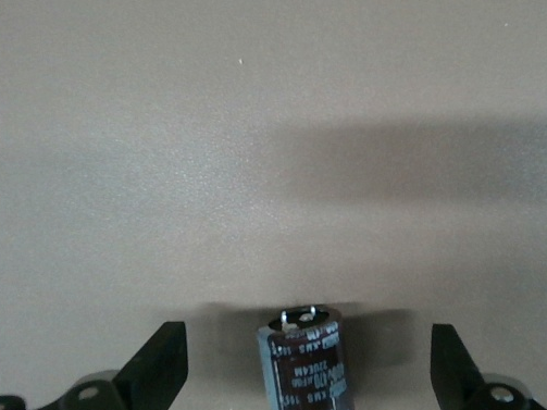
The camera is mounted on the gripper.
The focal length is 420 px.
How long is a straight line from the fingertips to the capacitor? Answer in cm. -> 3.3 cm
